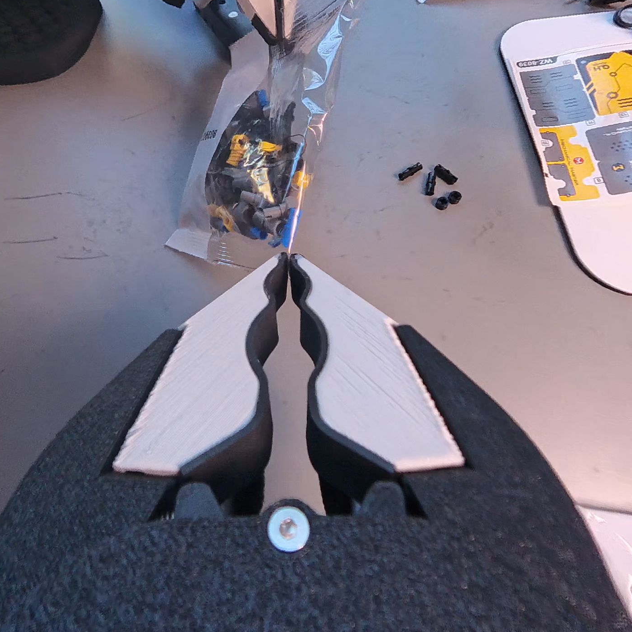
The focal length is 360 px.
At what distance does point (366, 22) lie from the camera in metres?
0.288

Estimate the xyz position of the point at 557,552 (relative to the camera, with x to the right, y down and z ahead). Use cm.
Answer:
(3.4, 3.4, 5.8)

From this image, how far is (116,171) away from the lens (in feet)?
0.805

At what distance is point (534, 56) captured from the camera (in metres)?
0.264

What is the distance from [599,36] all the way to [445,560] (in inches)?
14.59

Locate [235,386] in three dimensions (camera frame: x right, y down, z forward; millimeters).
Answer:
(-18, 15, 79)

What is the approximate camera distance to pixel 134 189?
0.787ft

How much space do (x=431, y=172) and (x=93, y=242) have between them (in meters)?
0.223

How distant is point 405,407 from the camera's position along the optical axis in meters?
0.077

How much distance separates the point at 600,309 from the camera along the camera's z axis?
0.207 m

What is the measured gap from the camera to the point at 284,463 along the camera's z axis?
184 mm

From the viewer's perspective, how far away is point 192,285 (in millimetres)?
216

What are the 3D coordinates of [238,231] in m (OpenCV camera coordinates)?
(-0.043, -0.047, 0.193)

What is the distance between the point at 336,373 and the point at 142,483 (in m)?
0.043

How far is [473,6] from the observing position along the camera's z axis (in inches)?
11.42
